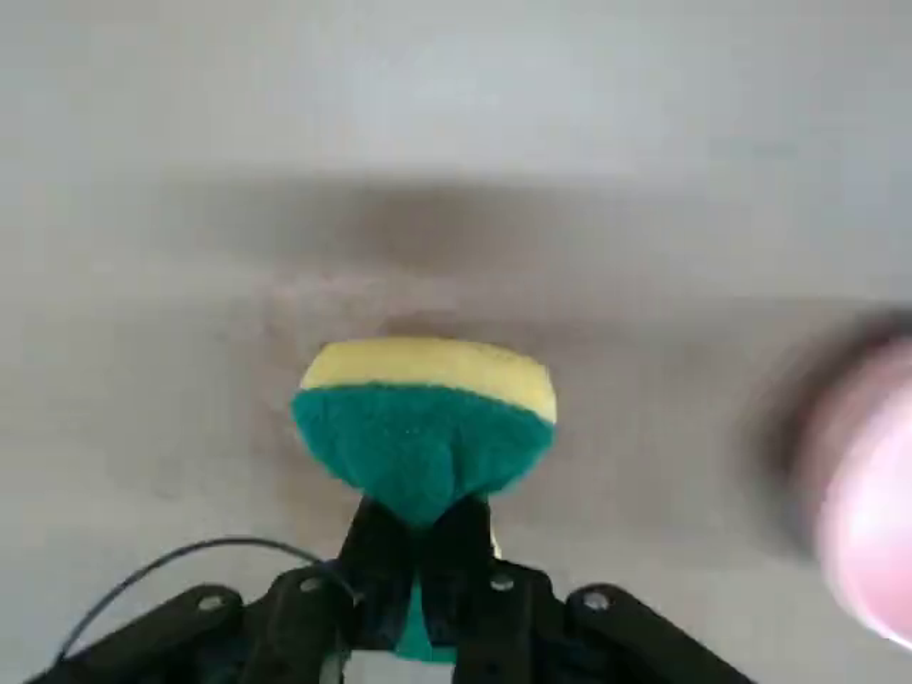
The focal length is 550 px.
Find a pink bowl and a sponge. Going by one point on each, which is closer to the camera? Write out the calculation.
Pink bowl: pixel (857, 448), depth ≈ 19.4 cm
Sponge: pixel (425, 421), depth ≈ 13.5 cm
Compare the depths: 13.5 < 19.4
Closer to the camera: sponge
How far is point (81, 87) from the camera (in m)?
0.193
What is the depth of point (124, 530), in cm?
25.5
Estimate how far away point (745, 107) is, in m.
0.196
